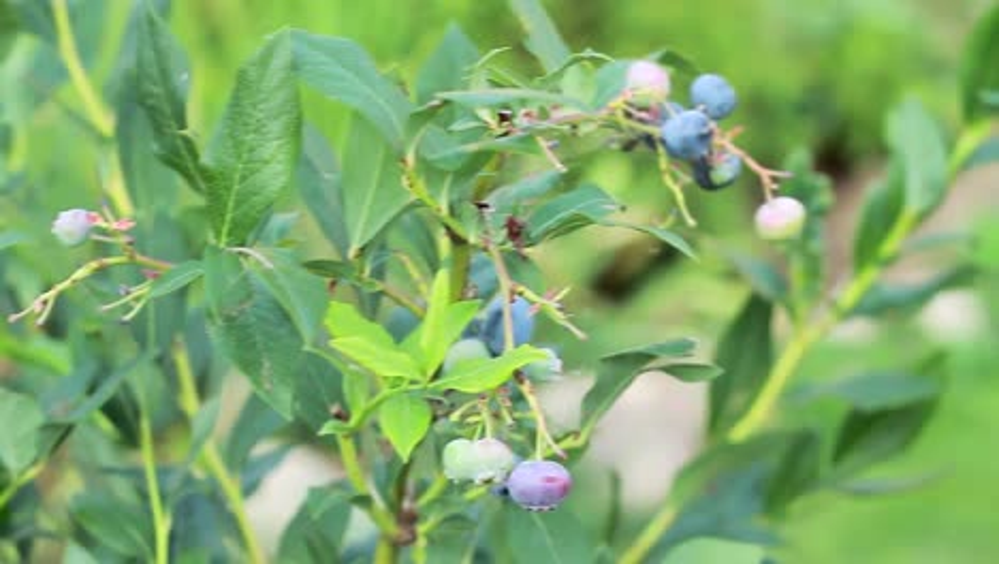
Guess the length of the cluster of berries at (492, 449).
4.2 cm.
How far apart are the cluster of berries at (492, 449) and the green leaf at (255, 144) in real space, point to point?
8.0 cm.
how long the green leaf at (255, 144) in real life
4.5 cm.
What does the cluster of berries at (492, 449) measure across?
2.8 cm.
How far does the camera sit from the green leaf at (255, 144)?
54.0 cm.
